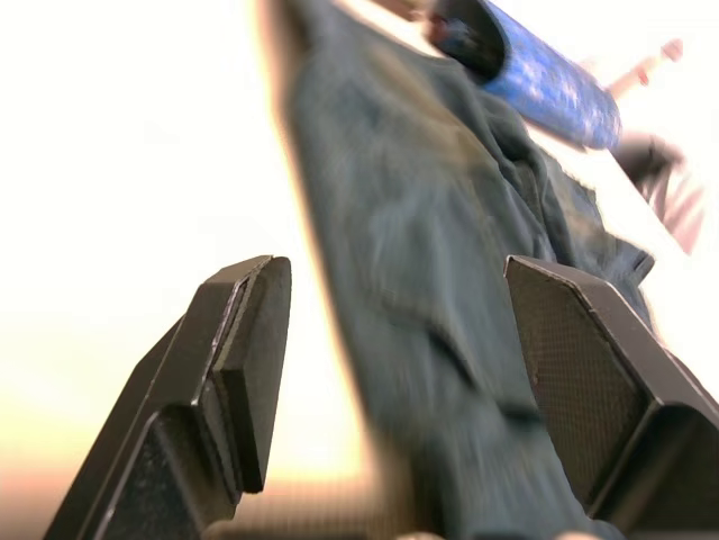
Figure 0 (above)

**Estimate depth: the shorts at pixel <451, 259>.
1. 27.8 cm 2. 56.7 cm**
1.

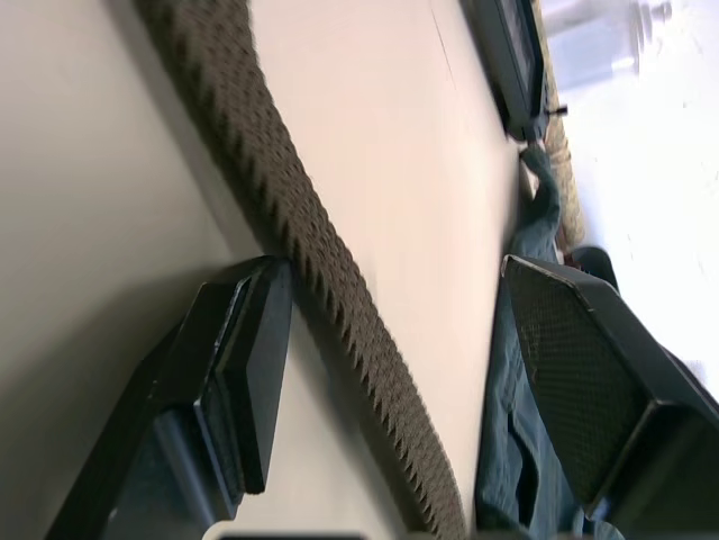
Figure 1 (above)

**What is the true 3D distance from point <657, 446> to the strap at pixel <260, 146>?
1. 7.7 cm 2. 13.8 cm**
1.

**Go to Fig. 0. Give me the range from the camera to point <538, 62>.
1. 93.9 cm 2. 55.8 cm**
2.

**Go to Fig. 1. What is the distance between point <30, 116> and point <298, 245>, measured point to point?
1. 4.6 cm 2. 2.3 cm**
1.

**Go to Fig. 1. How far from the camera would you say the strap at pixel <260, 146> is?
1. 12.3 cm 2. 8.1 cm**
2.

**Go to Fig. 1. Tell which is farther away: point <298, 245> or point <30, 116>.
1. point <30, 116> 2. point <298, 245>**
2.

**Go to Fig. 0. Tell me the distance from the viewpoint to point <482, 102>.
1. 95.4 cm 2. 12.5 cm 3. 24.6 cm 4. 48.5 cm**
4.

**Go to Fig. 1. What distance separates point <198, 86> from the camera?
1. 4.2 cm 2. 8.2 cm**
2.

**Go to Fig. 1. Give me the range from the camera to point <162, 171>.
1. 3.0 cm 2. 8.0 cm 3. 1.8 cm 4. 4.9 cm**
2.

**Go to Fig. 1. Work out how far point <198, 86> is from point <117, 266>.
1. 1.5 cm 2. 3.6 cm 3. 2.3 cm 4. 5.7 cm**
2.

